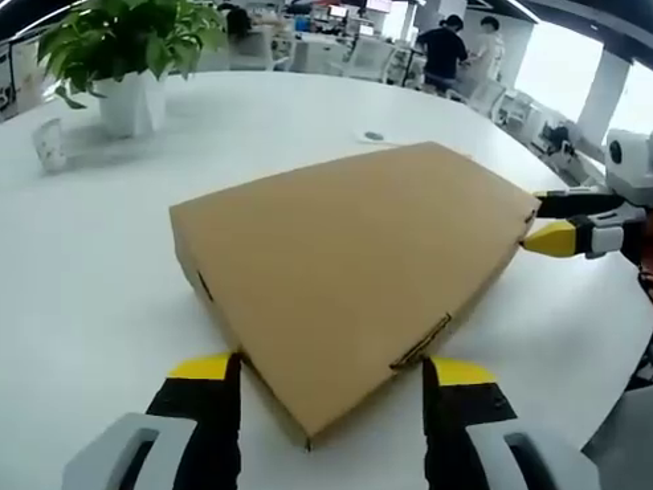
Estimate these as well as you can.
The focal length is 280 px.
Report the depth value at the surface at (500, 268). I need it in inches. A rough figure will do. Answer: 6 in.
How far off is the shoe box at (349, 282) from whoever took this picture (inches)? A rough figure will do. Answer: 5 in.
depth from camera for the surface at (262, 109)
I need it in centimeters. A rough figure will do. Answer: 55 cm.
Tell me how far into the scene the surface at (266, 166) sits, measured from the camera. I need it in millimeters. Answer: 377 mm.
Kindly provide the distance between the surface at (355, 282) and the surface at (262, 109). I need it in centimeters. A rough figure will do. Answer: 54 cm.
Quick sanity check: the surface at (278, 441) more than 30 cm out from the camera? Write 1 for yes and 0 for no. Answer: 0
